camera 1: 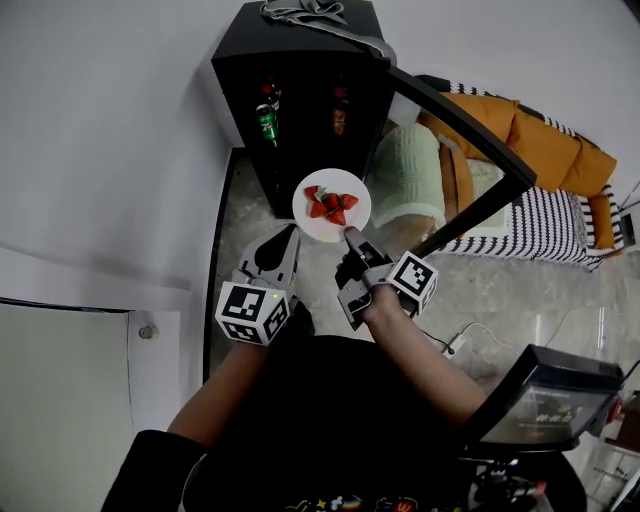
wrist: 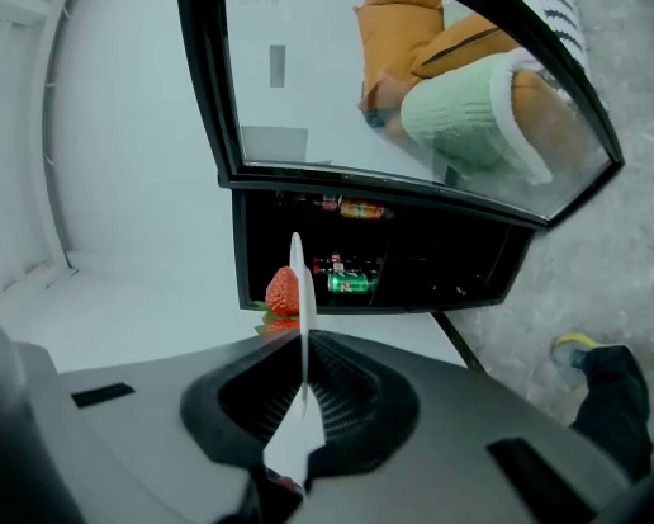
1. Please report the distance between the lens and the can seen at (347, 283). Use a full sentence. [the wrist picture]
The can seen at (347, 283) sits 0.577 meters from the camera.
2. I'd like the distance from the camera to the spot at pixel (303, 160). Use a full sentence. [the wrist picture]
The distance between the camera and the spot at pixel (303, 160) comes out to 0.310 meters.
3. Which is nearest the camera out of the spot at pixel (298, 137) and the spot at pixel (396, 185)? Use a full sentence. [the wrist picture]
Out of the spot at pixel (298, 137) and the spot at pixel (396, 185), closest to the camera is the spot at pixel (298, 137).
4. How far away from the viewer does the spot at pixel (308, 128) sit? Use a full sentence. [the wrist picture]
In camera coordinates, the spot at pixel (308, 128) has a depth of 0.262 meters.
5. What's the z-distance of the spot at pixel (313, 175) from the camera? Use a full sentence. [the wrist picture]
The camera is separated from the spot at pixel (313, 175) by 0.328 meters.
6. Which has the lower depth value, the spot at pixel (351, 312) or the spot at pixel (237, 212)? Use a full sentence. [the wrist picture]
Of the spot at pixel (351, 312) and the spot at pixel (237, 212), nearest the camera position is the spot at pixel (237, 212).
